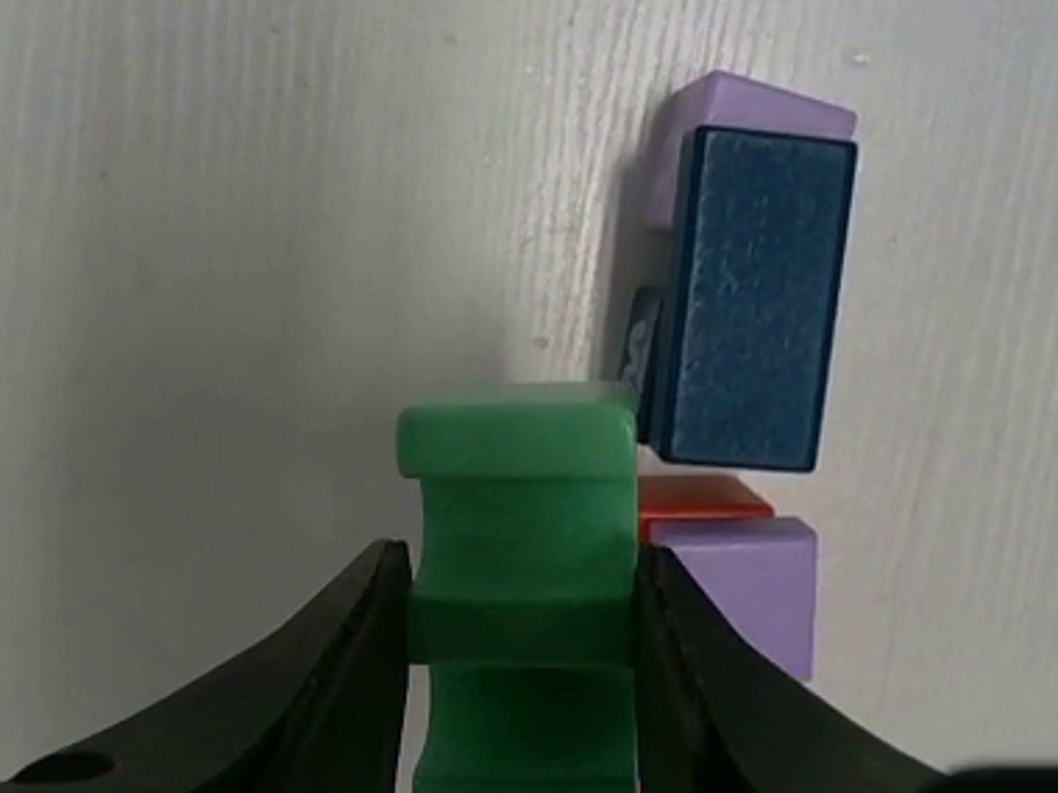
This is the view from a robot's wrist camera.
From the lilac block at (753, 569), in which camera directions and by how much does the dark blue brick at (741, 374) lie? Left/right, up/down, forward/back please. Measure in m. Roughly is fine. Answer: left 0.00; up 0.04; back 0.01
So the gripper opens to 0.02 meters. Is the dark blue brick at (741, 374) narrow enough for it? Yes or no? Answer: no
